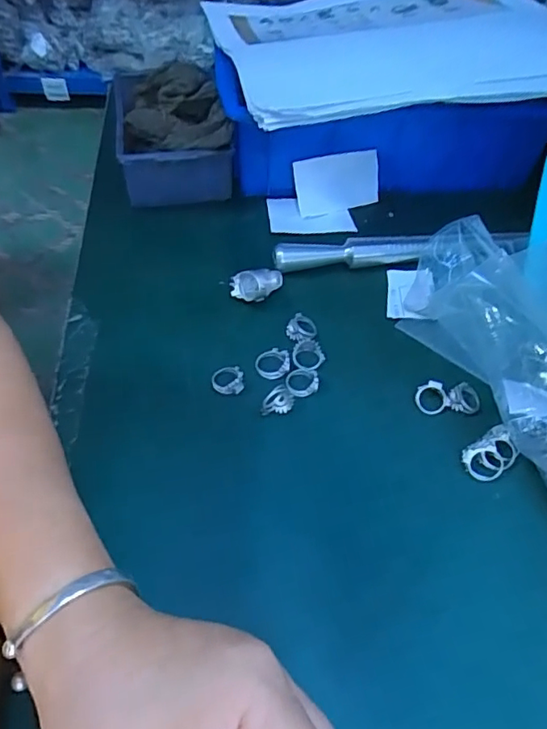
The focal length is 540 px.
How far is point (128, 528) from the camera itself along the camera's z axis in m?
0.306

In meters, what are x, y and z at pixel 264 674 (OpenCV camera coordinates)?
(-0.003, 0.099, 0.171)

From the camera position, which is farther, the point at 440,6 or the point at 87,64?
the point at 87,64

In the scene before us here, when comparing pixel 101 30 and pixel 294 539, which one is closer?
pixel 294 539

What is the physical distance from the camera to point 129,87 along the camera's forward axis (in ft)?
1.662

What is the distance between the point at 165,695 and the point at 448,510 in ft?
0.671

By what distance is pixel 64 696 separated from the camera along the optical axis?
0.169 metres

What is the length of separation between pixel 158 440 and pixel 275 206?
242 mm

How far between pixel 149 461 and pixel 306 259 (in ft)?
0.646

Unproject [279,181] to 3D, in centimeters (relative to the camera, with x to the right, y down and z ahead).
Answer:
(0.5, -16.0, 46.8)

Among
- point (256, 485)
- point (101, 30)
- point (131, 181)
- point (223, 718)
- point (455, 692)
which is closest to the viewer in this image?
point (223, 718)

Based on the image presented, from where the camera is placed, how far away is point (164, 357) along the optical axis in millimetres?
373

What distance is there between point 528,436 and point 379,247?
0.181 meters

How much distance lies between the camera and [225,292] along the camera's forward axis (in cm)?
41.3

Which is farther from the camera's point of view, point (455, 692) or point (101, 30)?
point (101, 30)

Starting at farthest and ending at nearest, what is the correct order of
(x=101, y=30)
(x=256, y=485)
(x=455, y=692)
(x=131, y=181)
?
(x=101, y=30)
(x=131, y=181)
(x=256, y=485)
(x=455, y=692)

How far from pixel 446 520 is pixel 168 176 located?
13.45 inches

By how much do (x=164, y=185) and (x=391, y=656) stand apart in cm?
38.7

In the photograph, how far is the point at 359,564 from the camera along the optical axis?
298 mm

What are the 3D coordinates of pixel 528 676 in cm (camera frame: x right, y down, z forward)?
(12.8, 15.7, 27.1)

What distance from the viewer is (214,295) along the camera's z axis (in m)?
0.414

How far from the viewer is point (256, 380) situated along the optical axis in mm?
365

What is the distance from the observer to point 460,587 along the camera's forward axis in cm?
29.4
